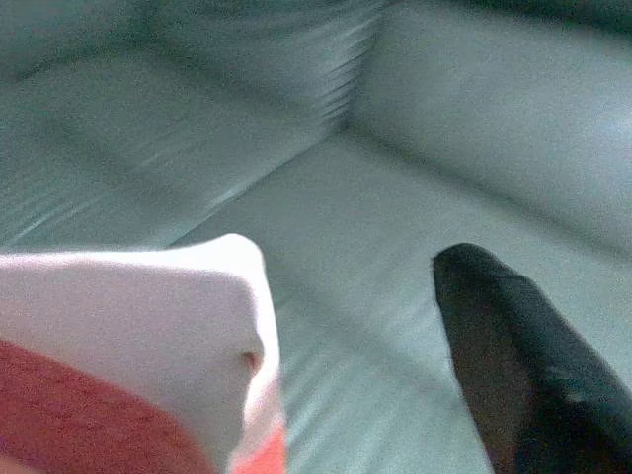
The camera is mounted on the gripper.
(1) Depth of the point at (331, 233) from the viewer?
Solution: about 494 millimeters
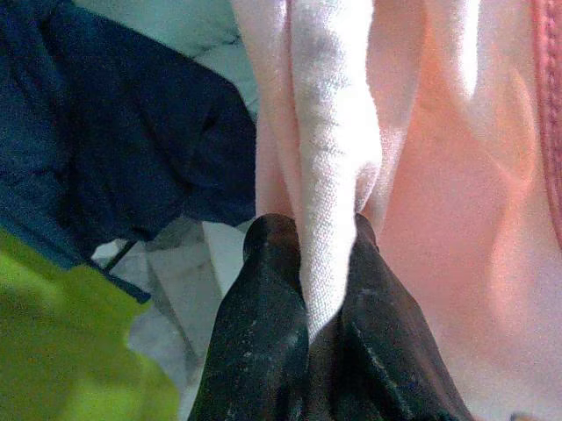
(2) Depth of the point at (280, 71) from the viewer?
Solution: about 64 millimeters
